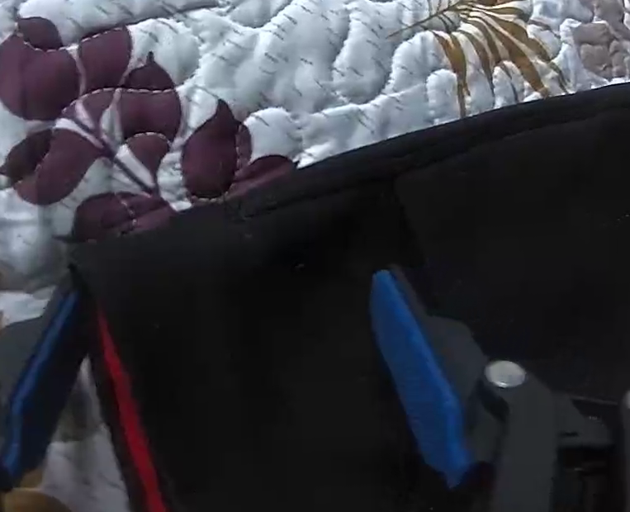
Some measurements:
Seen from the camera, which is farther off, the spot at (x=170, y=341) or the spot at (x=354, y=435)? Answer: spot at (x=354, y=435)
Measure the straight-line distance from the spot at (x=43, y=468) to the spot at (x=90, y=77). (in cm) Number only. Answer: 10
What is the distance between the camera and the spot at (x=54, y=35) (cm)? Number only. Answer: 10
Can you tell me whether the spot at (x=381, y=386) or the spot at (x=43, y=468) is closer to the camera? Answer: spot at (x=43, y=468)
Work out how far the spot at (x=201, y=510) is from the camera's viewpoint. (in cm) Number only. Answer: 11
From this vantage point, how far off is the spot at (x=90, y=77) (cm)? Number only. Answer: 11
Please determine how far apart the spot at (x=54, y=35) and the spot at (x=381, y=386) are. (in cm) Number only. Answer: 12
